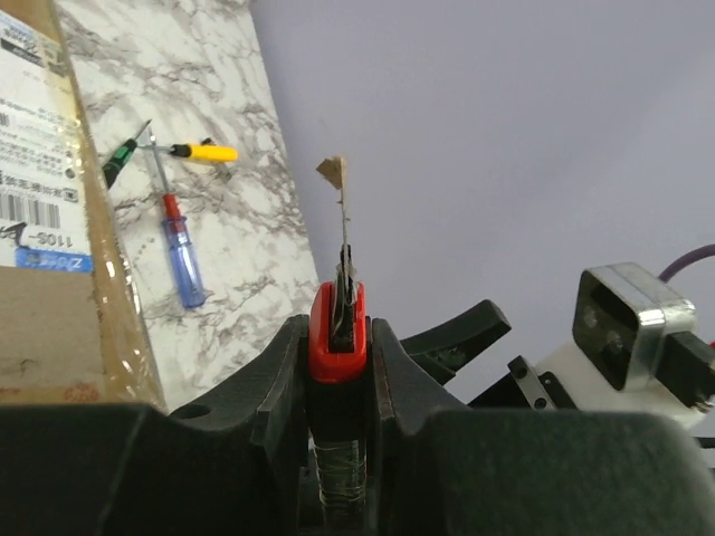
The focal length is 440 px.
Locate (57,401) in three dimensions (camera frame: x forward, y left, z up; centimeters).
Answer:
(19.2, 13.5, -5.7)

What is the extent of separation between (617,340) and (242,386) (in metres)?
0.164

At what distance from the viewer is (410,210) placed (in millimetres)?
752

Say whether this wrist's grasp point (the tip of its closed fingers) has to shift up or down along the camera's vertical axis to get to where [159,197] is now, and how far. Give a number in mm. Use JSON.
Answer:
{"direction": "up", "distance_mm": 99}

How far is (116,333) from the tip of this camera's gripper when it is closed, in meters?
0.145

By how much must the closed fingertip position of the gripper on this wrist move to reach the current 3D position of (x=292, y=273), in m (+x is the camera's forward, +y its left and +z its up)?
(0.551, 0.104, 0.020)

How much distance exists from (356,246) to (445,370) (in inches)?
22.48

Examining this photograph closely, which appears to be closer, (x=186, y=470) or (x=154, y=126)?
(x=186, y=470)

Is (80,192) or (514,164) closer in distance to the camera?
(80,192)

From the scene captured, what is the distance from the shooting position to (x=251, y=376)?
0.090 meters

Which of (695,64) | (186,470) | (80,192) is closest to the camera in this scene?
(186,470)

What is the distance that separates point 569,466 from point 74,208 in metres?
0.255

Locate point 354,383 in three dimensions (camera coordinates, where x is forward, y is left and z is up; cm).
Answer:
(8.8, 0.1, -2.2)

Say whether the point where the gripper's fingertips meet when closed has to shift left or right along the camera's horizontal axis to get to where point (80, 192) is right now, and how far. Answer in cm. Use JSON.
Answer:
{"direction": "left", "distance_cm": 14.0}

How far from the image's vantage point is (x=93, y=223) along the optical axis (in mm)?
230

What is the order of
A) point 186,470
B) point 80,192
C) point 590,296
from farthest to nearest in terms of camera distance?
1. point 80,192
2. point 590,296
3. point 186,470

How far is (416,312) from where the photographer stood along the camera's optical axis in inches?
30.16

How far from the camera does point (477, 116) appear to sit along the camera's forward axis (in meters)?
0.705

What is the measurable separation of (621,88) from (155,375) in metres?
0.713

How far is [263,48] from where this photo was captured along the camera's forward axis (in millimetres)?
805

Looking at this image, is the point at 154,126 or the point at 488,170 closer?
the point at 154,126

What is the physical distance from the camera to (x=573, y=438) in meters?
0.032

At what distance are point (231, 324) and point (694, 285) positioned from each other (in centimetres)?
64.9

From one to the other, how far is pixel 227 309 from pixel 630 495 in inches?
20.71

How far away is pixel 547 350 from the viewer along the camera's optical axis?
70.2 cm

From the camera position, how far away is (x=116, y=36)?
0.455 meters

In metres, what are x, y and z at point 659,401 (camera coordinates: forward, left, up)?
(0.177, -0.122, -0.052)
